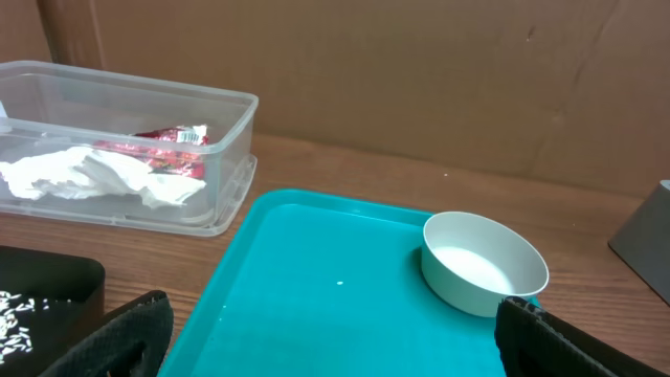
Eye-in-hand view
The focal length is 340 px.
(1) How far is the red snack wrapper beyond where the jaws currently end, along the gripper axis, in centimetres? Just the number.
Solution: 22.8
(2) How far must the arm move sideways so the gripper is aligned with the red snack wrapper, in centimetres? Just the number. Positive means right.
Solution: -15.8
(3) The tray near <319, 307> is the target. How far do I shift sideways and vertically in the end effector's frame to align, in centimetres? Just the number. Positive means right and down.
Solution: [-1.4, 15.2]
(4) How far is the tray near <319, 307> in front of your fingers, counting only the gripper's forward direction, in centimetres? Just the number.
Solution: 15.2
